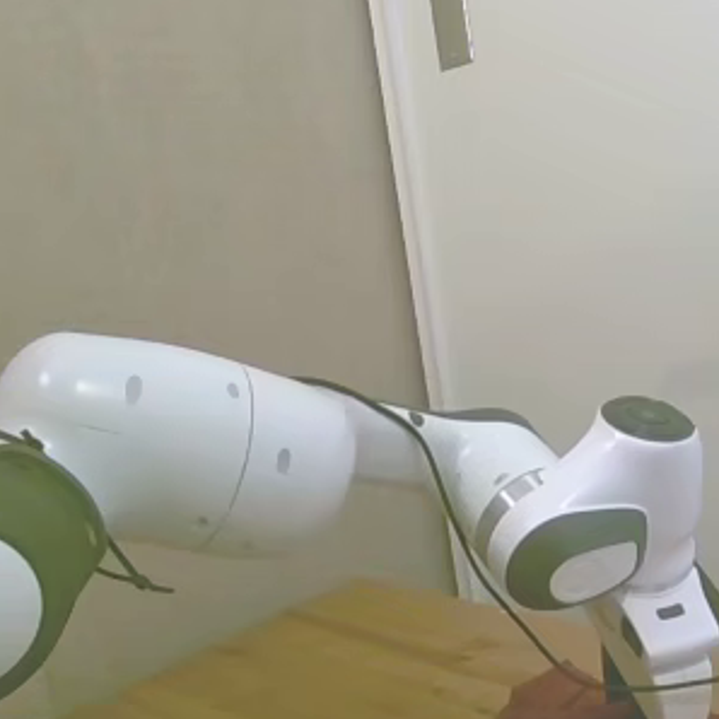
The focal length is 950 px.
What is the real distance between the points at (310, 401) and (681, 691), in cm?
37.0
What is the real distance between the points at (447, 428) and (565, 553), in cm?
14.0
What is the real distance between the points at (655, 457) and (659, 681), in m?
0.178
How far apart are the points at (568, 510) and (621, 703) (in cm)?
31.8
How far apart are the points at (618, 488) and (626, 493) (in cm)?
0.7
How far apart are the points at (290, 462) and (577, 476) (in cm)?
22.6
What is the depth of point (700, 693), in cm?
72.3
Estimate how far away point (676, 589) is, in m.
0.729
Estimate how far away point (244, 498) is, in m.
0.487
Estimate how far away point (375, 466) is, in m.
0.670
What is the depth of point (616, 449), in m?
0.654
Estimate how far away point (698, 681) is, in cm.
71.9
